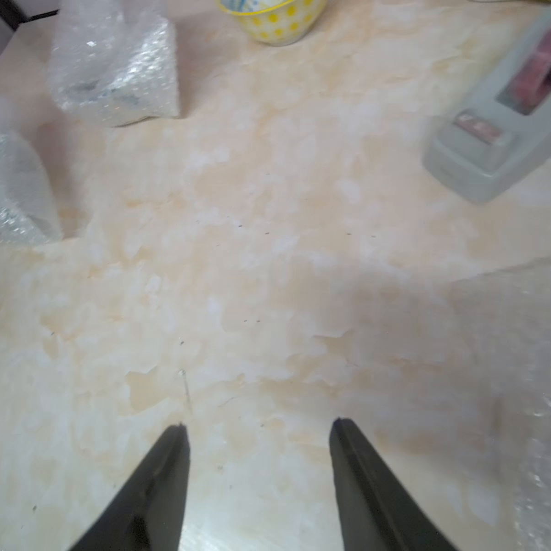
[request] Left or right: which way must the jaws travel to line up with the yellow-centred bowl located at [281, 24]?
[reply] Right.
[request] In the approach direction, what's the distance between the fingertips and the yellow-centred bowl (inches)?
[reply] Around 11.8 inches.
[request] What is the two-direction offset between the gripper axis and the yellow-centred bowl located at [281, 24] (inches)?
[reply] Right by 0.7 inches, up by 5.9 inches.
